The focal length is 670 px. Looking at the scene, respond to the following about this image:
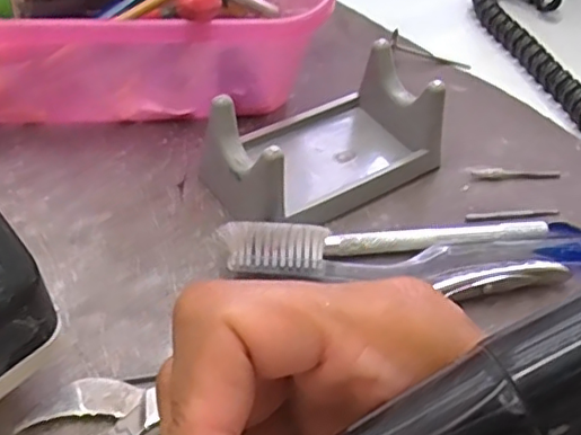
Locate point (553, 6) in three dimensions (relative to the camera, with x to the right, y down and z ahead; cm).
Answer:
(16.1, -12.9, 40.9)

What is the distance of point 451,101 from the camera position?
0.335 meters

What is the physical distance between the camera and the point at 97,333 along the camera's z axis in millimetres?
233

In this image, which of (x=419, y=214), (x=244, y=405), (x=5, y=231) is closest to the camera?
(x=244, y=405)

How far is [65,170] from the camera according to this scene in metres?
0.286

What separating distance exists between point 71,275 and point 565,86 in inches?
10.14

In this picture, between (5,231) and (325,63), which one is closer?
(5,231)

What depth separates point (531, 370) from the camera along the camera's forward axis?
11.3 centimetres

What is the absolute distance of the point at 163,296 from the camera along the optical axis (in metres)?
0.244

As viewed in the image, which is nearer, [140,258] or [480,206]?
[140,258]

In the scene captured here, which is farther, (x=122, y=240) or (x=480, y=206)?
(x=480, y=206)

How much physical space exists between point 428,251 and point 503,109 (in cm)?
11.6

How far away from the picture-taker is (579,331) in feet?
0.376

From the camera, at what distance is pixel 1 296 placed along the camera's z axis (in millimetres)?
179

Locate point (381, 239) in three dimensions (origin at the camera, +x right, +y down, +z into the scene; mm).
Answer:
(36, 9, 261)

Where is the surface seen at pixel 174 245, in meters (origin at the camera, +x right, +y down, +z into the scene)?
(-0.045, 0.011, 0.263)

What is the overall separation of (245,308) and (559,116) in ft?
0.885

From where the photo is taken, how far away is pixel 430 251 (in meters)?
0.258

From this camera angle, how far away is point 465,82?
1.153 feet

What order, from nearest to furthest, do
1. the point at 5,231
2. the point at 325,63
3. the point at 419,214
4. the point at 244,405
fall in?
the point at 244,405, the point at 5,231, the point at 419,214, the point at 325,63

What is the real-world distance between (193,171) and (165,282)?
59mm

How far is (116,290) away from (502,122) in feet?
0.661

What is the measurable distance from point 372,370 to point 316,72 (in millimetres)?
244
